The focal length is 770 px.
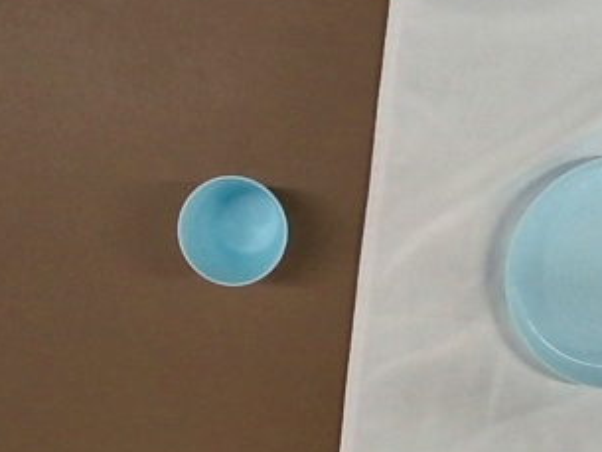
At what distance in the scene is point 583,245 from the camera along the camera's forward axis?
1.962 feet

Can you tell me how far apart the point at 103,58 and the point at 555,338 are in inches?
16.51

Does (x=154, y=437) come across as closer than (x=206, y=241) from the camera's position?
No

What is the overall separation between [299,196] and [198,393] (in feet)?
0.60

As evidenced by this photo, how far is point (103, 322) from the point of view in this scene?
62.8 cm

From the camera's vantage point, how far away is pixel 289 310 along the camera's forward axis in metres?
0.62

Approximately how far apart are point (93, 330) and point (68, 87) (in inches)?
7.67

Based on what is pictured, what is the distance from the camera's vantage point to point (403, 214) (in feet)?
2.00

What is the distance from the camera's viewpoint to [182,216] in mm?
581

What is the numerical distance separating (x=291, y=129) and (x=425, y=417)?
0.26 meters

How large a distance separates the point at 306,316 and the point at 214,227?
0.10 m

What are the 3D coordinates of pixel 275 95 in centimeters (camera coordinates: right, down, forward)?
(-2.0, -10.0, 60.5)

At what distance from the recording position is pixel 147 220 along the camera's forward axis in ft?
2.03

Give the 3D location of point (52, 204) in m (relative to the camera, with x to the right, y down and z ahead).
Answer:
(-0.199, -0.017, 0.620)

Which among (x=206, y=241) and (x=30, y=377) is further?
(x=30, y=377)

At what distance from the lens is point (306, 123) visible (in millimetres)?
605

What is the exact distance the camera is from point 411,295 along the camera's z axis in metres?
0.61

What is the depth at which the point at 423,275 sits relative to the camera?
61.2 cm

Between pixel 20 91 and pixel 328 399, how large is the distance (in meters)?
0.35

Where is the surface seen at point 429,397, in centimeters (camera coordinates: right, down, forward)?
(10.6, 14.2, 62.1)
